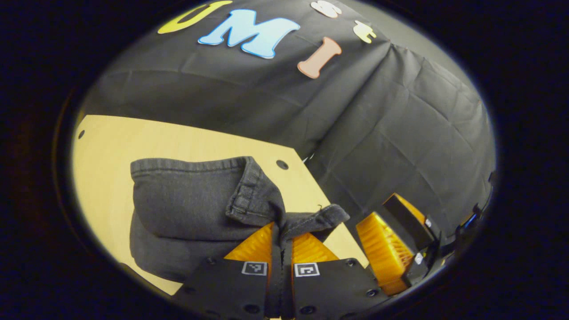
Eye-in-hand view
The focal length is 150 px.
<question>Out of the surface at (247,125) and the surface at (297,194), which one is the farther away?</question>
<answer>surface at (247,125)</answer>
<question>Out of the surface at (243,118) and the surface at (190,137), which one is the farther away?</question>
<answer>surface at (243,118)</answer>
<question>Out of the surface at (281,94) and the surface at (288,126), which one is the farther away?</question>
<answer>surface at (288,126)</answer>
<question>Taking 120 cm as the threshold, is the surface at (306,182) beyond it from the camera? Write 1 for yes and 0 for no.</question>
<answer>0</answer>
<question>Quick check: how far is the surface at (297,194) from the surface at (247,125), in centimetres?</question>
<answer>39.4</answer>
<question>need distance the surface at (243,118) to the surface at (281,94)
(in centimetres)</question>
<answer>19.6</answer>
